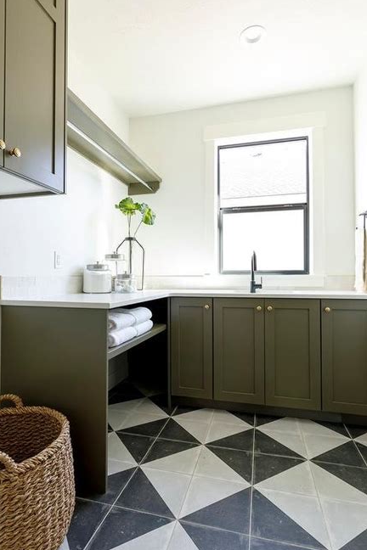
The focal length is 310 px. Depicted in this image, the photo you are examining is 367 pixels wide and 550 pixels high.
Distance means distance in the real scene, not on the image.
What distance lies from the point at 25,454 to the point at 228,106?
3.06 meters

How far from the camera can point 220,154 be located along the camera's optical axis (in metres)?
3.03

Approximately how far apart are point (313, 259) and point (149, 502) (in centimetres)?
220

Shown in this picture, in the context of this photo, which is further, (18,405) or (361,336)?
(361,336)

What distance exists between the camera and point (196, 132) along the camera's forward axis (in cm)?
298

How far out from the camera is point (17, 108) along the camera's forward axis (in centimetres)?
113

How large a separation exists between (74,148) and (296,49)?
5.70 ft

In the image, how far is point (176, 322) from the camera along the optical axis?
236 centimetres

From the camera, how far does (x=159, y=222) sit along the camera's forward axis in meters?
3.06

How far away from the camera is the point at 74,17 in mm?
1890

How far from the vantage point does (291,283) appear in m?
2.77

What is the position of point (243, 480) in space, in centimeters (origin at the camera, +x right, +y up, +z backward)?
(29, -100, -152)

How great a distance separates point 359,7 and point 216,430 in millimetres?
2780

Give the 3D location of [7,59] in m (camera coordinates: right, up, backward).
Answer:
(-0.63, 0.77, -1.07)

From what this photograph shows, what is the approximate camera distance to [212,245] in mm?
2935

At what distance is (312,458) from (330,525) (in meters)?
0.47

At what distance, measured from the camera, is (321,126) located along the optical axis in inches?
107

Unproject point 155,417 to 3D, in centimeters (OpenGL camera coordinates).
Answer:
(-20, -101, -221)

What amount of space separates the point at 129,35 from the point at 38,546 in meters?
2.71

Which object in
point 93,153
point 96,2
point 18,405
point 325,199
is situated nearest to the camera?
point 18,405

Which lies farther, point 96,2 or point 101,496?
point 96,2

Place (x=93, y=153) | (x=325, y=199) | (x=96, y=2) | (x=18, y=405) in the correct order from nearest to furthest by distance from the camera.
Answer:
(x=18, y=405) < (x=96, y=2) < (x=93, y=153) < (x=325, y=199)

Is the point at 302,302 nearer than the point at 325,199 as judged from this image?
Yes
